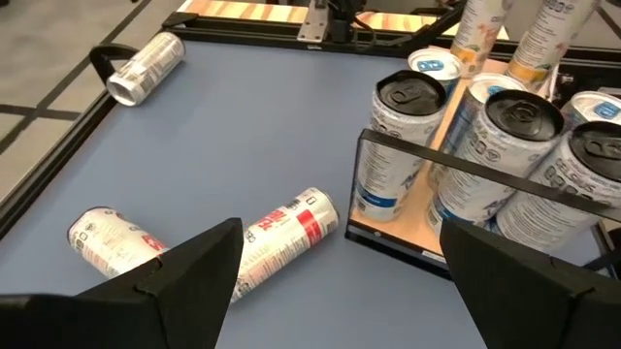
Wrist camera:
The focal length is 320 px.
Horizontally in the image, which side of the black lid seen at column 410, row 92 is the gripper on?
left
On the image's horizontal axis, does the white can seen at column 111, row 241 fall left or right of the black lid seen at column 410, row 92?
left
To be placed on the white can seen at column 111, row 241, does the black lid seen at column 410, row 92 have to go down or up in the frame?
down
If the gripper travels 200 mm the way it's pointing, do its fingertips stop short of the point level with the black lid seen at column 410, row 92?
no
